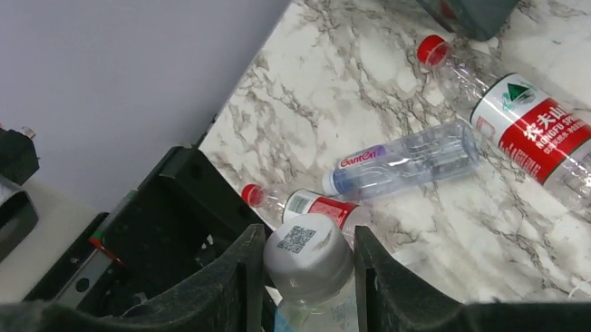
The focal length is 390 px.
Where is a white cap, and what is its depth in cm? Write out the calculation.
Position in the image: (307, 252)
Edge pixels: (286, 221), (330, 297)
Size in pixels = √((330 - 286)² + (297 - 221)²) = 88 px
True size ≈ 3.0 cm
Distance = focal length × true size / size in pixels = 390 × 3.0 / 88 = 13.3 cm
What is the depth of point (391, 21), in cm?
49.7
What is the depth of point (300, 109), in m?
0.573
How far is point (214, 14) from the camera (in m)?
0.589
